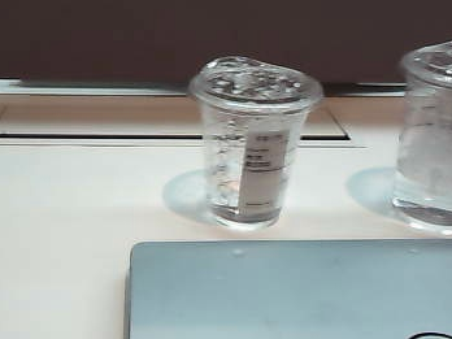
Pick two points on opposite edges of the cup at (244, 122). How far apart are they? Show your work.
Real size ≈ 12.2 cm
Endpoints: (212, 213), (265, 64)
Size in pixels = √((265 - 212)² + (213 - 64)²) = 158 px
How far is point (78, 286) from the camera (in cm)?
39.0
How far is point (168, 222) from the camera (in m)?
0.47
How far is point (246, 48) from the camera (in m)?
0.70
